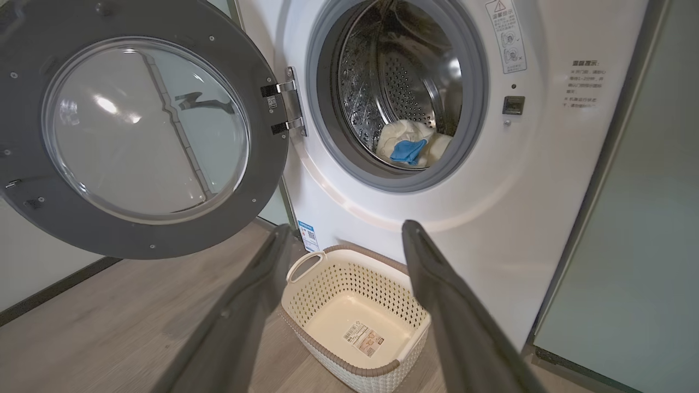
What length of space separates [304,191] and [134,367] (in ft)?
1.890

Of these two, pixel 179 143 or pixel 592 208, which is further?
pixel 179 143

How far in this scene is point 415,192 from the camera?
472mm

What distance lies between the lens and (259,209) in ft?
1.879

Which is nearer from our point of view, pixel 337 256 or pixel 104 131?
pixel 104 131

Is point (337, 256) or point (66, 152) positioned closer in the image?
point (66, 152)

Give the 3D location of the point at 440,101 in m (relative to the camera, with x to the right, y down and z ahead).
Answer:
(0.254, -0.256, 0.716)

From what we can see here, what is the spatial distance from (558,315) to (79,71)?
77.0 centimetres

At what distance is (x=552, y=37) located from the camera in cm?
24.4

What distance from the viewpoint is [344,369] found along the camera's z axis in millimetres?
397

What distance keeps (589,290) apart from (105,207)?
0.716 metres

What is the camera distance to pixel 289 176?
68.1 centimetres

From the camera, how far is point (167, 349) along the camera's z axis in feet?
2.101

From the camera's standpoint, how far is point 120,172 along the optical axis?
409 mm

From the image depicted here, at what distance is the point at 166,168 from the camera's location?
44.7 centimetres

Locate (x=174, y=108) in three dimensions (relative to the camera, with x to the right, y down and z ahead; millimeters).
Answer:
(-281, -143, 427)

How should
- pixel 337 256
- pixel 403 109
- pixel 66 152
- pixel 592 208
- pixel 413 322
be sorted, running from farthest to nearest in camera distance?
1. pixel 403 109
2. pixel 337 256
3. pixel 413 322
4. pixel 66 152
5. pixel 592 208

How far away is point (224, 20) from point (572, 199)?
559 mm

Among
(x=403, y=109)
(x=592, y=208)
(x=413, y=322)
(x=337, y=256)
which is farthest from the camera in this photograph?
(x=403, y=109)

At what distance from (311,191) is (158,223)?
31.3cm

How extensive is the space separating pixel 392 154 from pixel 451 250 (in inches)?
9.21

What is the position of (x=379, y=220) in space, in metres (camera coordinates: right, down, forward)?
(0.068, 0.051, 0.553)

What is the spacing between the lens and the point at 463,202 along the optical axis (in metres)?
0.411
